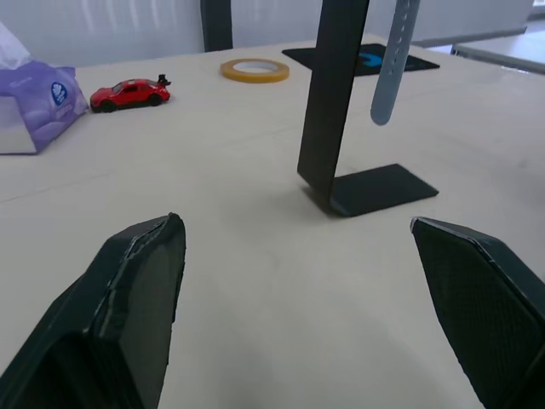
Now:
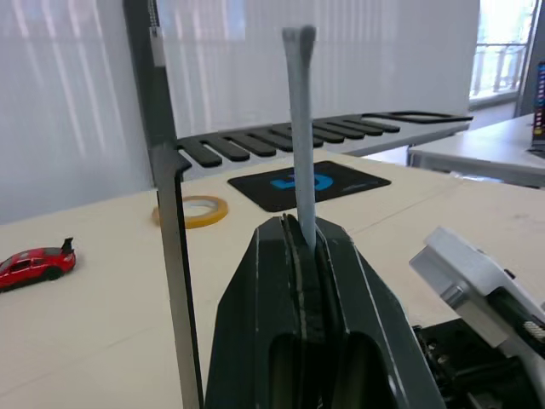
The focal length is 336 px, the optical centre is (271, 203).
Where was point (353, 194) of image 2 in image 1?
[404, 72]
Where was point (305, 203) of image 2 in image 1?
moved
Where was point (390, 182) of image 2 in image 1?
[438, 66]
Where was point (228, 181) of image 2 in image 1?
[282, 52]
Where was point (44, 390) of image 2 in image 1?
[185, 164]
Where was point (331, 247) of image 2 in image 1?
on the gripper
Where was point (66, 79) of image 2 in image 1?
out of view
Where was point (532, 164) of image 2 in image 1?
out of view
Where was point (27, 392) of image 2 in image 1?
[174, 163]
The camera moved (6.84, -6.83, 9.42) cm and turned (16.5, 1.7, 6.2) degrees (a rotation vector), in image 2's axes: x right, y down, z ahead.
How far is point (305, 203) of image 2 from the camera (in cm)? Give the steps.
Same point in image 1: it moved, so can't triangulate
Depth ≈ 7.5 cm
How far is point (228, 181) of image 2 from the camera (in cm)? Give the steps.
Same point in image 1: (282, 52)
Lens distortion: small
With the camera's turn undone = (282, 52) rotated by (-16.5, -1.7, -6.2) degrees = (261, 158)
Shift in x = 261 - 228 = 33 px
Pixels from centre = 261 - 271 = -10 px
Depth = (focal length × move right - pixels from centre × move ahead) / shift = (336 × 6.84 - (-10) × 9.42) / 33 = (2298.24 - (-94.2)) / 33 = 2392.44 / 33 = 72.5 cm
